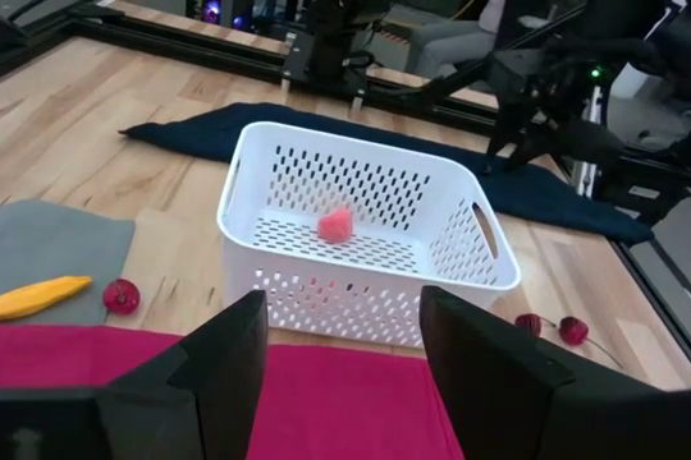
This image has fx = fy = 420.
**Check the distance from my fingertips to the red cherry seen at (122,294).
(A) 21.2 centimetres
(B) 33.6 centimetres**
A

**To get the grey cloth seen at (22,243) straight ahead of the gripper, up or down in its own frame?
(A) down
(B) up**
A

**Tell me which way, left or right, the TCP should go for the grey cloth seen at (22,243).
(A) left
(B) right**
A

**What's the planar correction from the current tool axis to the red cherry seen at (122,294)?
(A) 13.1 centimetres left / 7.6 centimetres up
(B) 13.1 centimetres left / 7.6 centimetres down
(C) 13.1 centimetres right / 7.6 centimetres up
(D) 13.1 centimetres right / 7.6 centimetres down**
B

